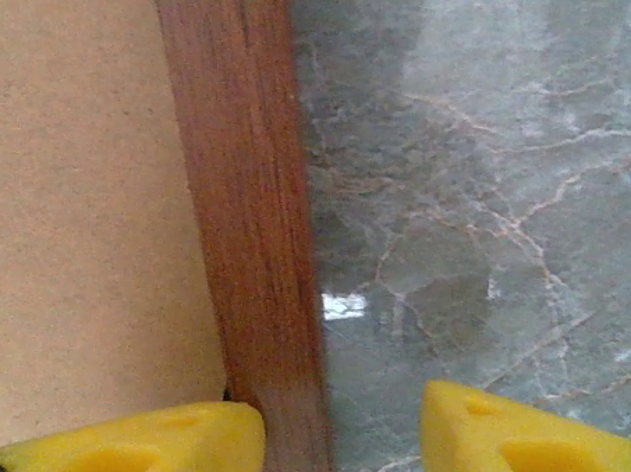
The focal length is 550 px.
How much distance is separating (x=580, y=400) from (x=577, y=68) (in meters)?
0.065

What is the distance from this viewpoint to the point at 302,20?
0.078 metres

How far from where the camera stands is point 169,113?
0.081 metres

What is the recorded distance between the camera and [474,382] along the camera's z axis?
0.348 feet

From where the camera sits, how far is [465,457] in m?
0.069

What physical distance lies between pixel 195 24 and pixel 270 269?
3.5 centimetres

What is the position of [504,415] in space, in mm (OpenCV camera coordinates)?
(27, 25, 78)

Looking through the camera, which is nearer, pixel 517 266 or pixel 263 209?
pixel 263 209

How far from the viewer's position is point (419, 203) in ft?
0.296

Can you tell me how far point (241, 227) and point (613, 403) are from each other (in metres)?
0.083

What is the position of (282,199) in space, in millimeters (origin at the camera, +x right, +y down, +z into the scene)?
(-5, -5, 74)

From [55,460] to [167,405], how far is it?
0.018 metres

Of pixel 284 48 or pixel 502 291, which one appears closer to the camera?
pixel 284 48

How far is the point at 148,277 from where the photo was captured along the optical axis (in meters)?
0.093

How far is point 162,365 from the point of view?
10.0 centimetres

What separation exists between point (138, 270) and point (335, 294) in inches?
1.34

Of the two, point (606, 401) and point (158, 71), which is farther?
point (606, 401)

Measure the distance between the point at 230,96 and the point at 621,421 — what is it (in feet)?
0.327

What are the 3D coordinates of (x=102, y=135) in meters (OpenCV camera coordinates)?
(-0.032, -0.015, 0.082)

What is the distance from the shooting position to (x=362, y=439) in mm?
113

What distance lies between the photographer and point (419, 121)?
0.084 m
